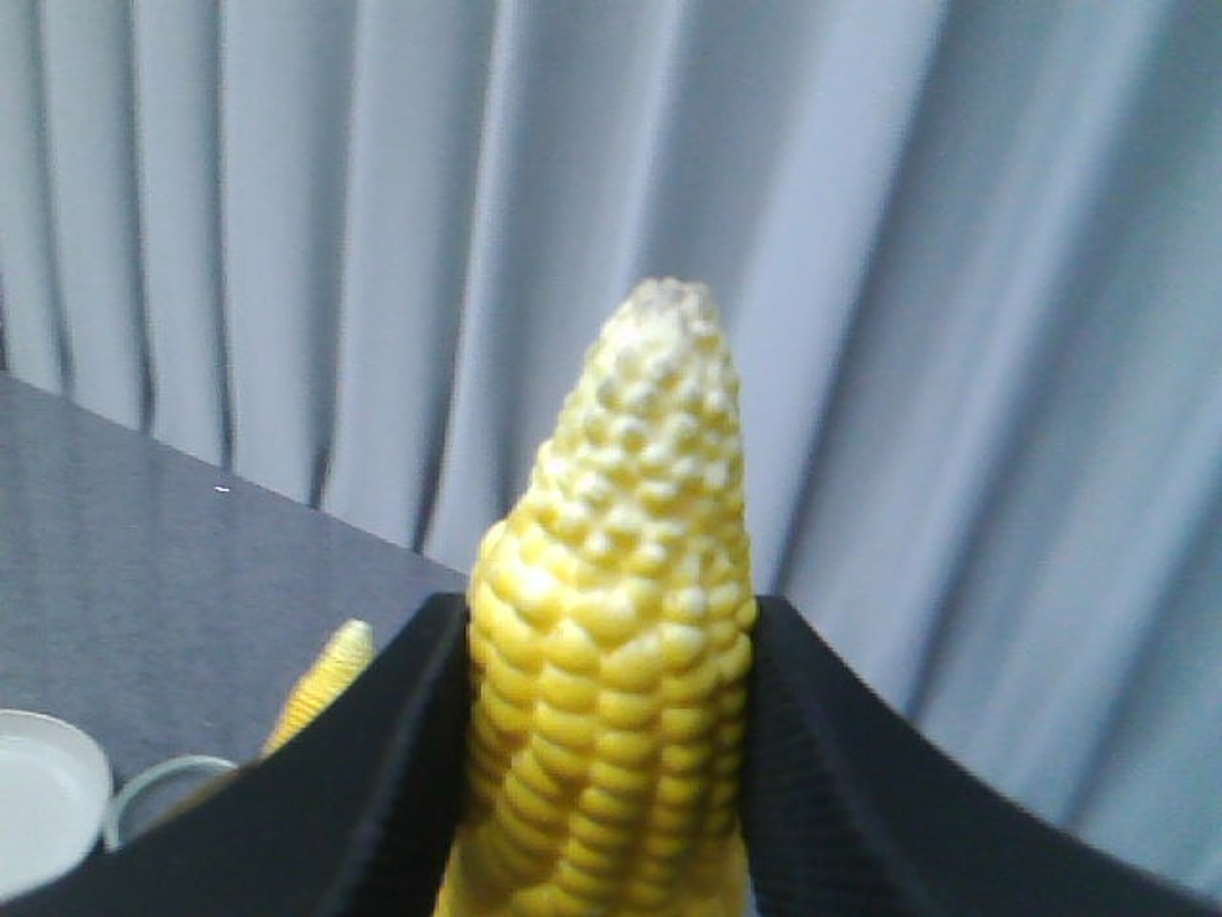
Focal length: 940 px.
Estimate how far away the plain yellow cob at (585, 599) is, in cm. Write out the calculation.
True size ≈ 3.3 cm
Edge pixels: (467, 595), (755, 606)
Size in pixels = √((755 − 467)² + (606 − 595)²) = 288 px
Depth = focal length × true size / size in pixels = 940 × 3.3 / 288 = 10.8 cm
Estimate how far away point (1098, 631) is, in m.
0.624
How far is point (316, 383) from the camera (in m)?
0.903
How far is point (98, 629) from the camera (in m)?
0.755
